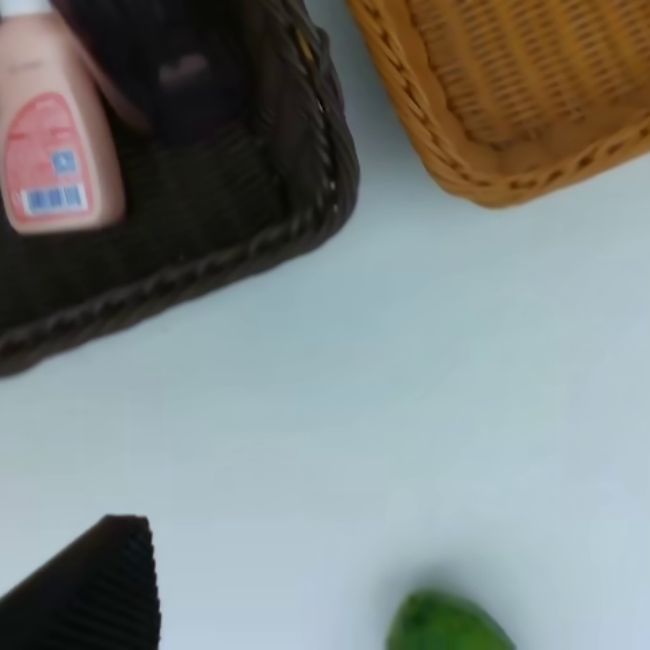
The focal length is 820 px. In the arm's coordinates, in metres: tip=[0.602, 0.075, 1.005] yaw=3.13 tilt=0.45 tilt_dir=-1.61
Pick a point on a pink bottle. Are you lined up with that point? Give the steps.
Pink bottle: pixel (49, 127)
Where the gripper would land: (391, 416)
Offset right in the picture ≈ -0.148 m
Offset up in the picture ≈ 0.129 m
Picture right, in the arm's axes = (cos(yaw), sin(yaw)) = (cos(3.13), sin(3.13)) = (-1.000, 0.012)
Picture up, in the arm's axes = (-sin(yaw), cos(yaw)) = (-0.012, -1.000)
Move = offset right × picture right + offset up × picture up = -0.148 × (-1.000, 0.012) + 0.129 × (-0.012, -1.000) = (0.146, -0.131) m
New position = tip + move = (0.602, 0.075) + (0.146, -0.131) = (0.748, -0.056) m
Length of the move = √(0.146² + (-0.131)²) = 0.196 m
Lined up (within 0.02 m)? 0.196 ≥ 0.02, so no
